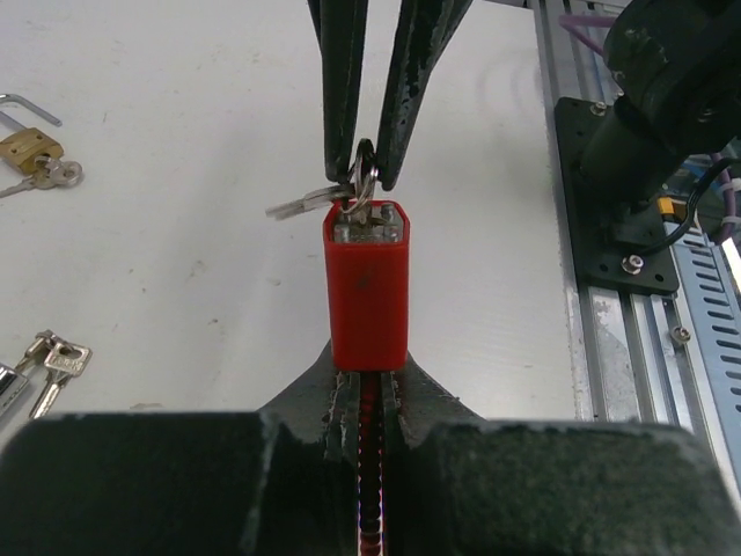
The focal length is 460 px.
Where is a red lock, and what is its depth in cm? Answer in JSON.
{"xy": [366, 257], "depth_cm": 9.1}
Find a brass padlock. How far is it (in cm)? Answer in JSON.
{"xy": [29, 144], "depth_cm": 30.0}
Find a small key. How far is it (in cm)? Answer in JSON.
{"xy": [343, 191], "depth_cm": 10.1}
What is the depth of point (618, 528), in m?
0.03
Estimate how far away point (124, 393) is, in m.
0.23
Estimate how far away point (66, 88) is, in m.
0.35
